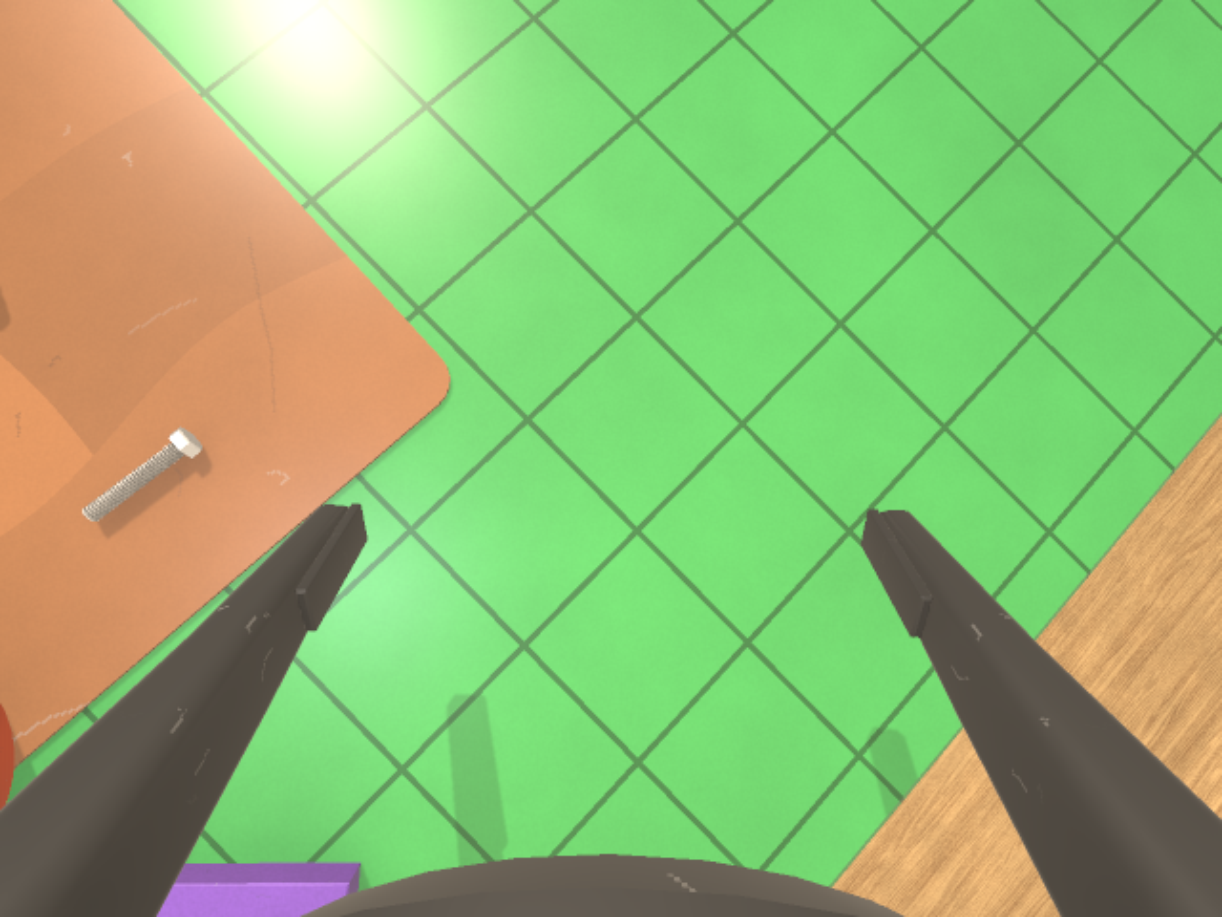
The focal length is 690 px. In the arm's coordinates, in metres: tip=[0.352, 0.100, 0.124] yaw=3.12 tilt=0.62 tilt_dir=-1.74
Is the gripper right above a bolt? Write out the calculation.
Bolt: at (144, 474)
Going straight down, the gripper lands at: (593, 529)
Error right in the picture ≈ -0.098 m
Error up in the picture ≈ 0.010 m
Picture right, in the arm's axes = (cos(yaw), sin(yaw)) = (cos(3.12), sin(3.12)) = (-1.000, 0.022)
Picture up, in the arm's axes = (-sin(yaw), cos(yaw)) = (-0.022, -1.000)
Move = error right * picture right + error up * picture up = -0.098 * (-1.000, 0.022) + 0.010 * (-0.022, -1.000) = (0.098, -0.012) m
Target = tip + move = (0.352, 0.100) + (0.098, -0.012) = (0.450, 0.088) m
Distance to move = sqrt(0.098^2 + (-0.012)^2) = 0.099 m
Lined up (within 0.02 m)? 0.099 >= 0.02, so no
